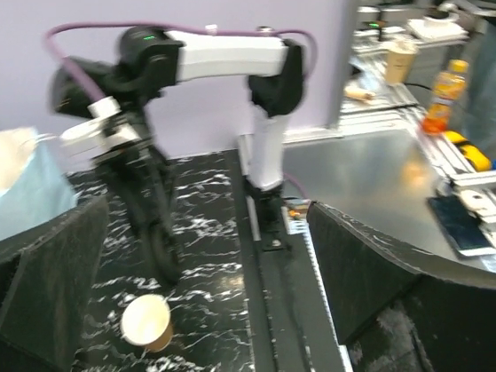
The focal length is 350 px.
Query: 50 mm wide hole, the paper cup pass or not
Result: no
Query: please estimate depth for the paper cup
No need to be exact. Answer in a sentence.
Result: From the look of it, the paper cup is 629 mm from the camera.
